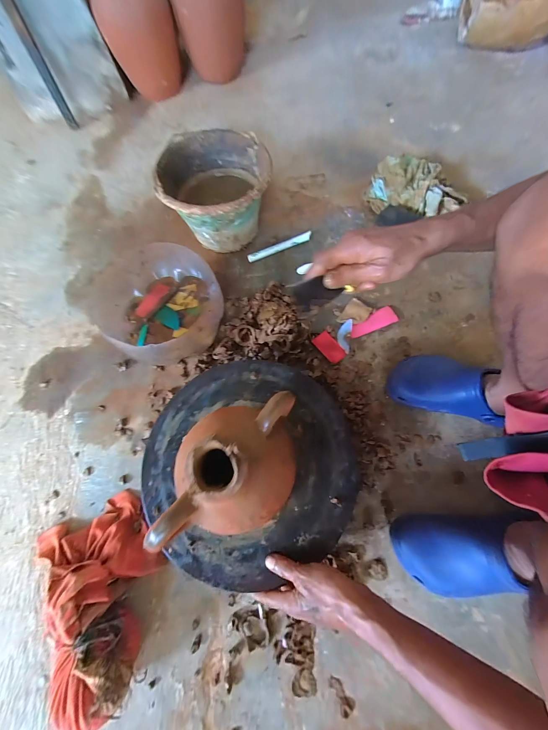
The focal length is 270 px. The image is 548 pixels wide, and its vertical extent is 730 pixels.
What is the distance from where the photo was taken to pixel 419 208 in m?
0.637

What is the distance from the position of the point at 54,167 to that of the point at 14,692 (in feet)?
4.237

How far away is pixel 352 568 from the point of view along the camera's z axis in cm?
43.8

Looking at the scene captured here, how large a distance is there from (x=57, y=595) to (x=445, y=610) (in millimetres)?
583

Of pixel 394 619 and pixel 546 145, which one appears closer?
pixel 394 619

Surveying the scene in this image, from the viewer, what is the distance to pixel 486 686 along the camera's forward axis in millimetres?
238

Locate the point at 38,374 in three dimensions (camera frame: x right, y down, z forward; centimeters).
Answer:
(-52.4, 2.1, 59.2)

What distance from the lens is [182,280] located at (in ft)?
2.055

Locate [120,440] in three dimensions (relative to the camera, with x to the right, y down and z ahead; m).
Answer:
(-0.307, 0.151, 0.532)

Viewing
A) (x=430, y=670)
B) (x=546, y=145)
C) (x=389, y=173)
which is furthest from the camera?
(x=546, y=145)

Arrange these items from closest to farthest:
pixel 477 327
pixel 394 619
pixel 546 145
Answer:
1. pixel 394 619
2. pixel 477 327
3. pixel 546 145

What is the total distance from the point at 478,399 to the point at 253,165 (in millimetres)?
680

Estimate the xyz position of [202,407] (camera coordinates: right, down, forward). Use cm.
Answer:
(-12.3, 7.3, 46.0)

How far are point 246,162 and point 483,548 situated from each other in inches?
34.50

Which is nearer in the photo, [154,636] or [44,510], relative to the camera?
[154,636]

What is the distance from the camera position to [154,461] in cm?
43.3

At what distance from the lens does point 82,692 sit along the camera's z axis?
1.165 feet

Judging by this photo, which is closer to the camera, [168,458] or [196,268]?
[168,458]

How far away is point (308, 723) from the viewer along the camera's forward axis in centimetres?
38.3

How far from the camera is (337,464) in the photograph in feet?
1.357

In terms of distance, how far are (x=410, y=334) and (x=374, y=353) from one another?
9.2cm

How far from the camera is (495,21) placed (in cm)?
77.1

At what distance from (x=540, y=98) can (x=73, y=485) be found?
5.224ft
